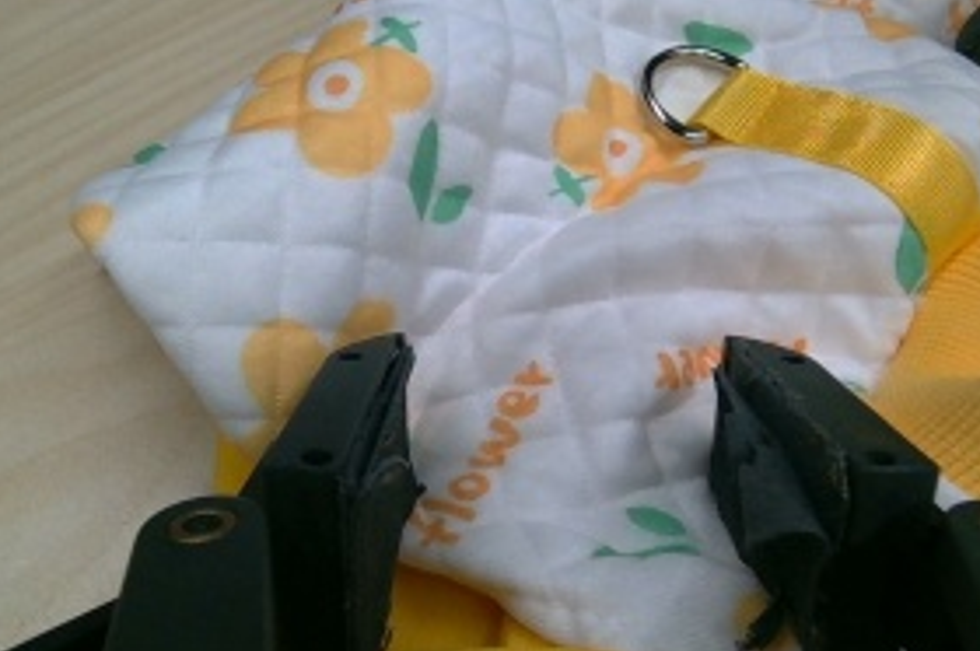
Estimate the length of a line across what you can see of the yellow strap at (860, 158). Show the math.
Physical size ≈ 4.6 cm
Edge pixels: (731, 71), (975, 236)
Apparent size = √((975 − 731)² + (236 − 71)²) = 295 px
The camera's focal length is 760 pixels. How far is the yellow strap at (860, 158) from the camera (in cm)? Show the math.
Depth = focal length × physical size / apparent size = 760 × 4.6 / 295 = 11.9 cm
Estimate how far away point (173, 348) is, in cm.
9.3
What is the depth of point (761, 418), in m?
0.088
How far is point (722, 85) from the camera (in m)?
0.127
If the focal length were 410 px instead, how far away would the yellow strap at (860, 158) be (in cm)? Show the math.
Depth = focal length × physical size / apparent size = 410 × 4.6 / 295 = 6.4 cm
